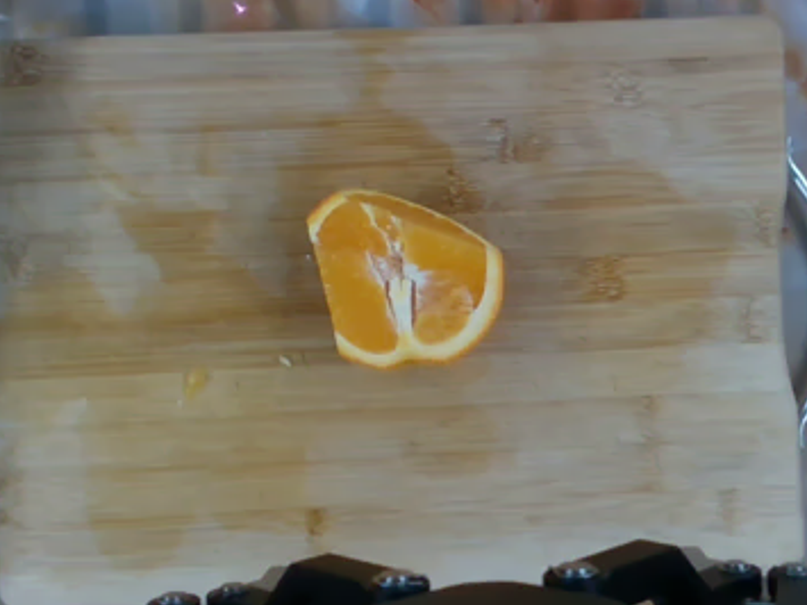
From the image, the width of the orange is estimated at 6.8 centimetres.
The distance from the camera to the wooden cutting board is 42.1 centimetres.
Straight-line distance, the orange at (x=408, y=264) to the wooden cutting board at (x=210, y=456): 12.0 centimetres.
